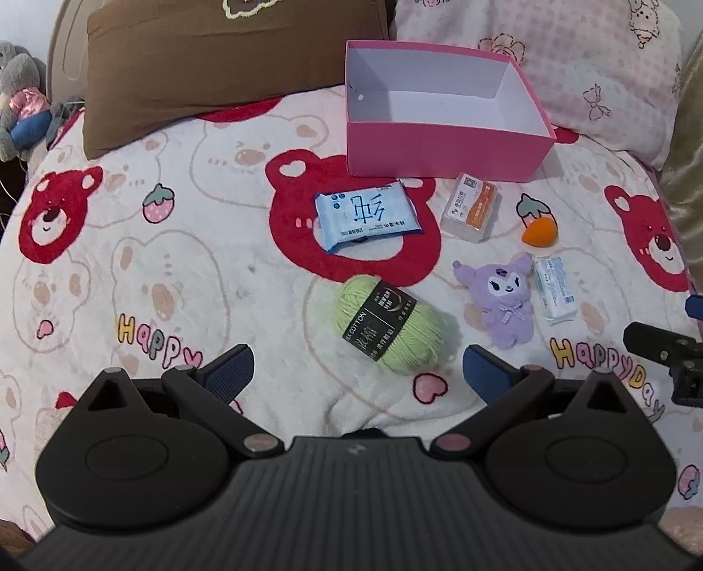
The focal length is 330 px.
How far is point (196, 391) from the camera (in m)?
0.08
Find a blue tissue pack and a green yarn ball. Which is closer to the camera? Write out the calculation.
Blue tissue pack: at (382, 211), depth ≈ 41.5 cm
Green yarn ball: at (413, 352), depth ≈ 31.3 cm
Depths: 31.3 < 41.5
Closer to the camera: green yarn ball
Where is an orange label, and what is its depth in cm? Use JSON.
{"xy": [477, 215], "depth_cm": 40.3}
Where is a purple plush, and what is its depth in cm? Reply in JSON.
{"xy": [499, 290], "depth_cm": 35.7}
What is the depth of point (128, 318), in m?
0.36
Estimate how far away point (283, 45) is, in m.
0.44
